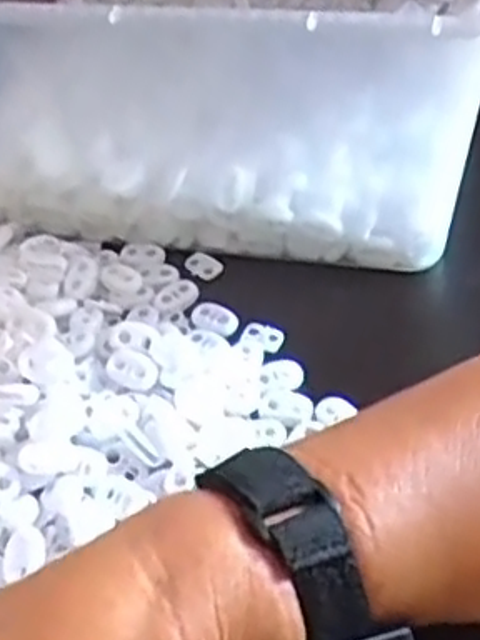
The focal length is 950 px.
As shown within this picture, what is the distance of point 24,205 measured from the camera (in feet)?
1.56

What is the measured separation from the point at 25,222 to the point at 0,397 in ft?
0.42

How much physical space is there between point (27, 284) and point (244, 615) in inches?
9.27

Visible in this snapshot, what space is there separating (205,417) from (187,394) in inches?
0.55

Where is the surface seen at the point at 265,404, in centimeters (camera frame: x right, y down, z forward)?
(1.1, 3.5, 39.4)

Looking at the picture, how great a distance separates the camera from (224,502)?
268 mm

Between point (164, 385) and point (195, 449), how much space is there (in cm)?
3.4

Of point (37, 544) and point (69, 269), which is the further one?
point (69, 269)

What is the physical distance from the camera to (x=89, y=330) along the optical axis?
423mm

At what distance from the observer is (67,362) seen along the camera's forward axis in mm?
400

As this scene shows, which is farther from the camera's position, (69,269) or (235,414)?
(69,269)

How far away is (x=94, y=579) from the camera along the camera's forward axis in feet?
0.82

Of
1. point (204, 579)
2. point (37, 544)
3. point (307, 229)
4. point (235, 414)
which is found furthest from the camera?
point (307, 229)

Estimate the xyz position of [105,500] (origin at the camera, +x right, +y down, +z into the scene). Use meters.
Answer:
(-0.052, 0.070, 0.369)

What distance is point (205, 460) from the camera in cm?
37.7

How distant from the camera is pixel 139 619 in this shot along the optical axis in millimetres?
241

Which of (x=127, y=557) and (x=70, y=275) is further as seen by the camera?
(x=70, y=275)

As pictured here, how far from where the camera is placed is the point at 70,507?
1.199ft

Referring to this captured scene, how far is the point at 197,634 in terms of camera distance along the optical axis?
24.4cm

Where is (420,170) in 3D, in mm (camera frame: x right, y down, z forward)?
(85, -70, 444)

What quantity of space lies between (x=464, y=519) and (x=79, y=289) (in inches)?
9.06

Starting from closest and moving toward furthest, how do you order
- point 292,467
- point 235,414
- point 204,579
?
point 204,579 < point 292,467 < point 235,414

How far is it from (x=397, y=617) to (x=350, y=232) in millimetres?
206
